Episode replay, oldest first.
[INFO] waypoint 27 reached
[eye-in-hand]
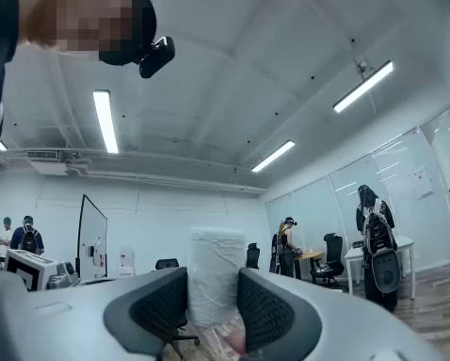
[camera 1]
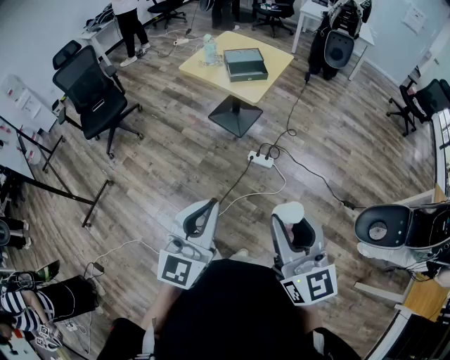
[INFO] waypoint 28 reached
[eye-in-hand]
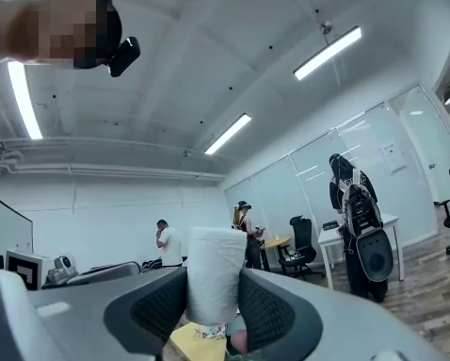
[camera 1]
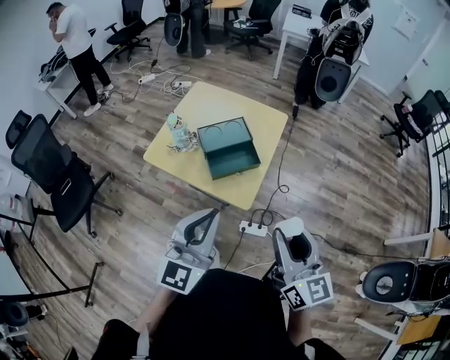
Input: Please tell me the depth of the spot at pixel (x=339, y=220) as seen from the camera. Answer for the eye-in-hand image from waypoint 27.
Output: 2.42 m
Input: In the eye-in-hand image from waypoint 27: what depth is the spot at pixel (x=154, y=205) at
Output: 3.04 m
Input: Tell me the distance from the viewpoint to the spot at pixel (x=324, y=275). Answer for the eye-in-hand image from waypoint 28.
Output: 1.67 m
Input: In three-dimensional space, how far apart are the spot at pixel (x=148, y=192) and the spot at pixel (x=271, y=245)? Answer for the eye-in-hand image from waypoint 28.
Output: 2.75 m
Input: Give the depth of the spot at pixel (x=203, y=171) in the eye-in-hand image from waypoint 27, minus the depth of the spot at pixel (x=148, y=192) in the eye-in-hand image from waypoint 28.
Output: 1.24 m
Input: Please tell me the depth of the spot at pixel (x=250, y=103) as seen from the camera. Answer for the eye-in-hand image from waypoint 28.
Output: 2.85 m
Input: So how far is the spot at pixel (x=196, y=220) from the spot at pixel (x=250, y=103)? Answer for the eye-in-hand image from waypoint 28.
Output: 2.93 m
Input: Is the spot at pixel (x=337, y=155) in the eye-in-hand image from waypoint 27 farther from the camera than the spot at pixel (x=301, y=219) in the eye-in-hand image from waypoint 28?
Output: yes
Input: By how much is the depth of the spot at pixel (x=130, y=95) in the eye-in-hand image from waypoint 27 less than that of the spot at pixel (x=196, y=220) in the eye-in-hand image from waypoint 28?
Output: 1.37 m
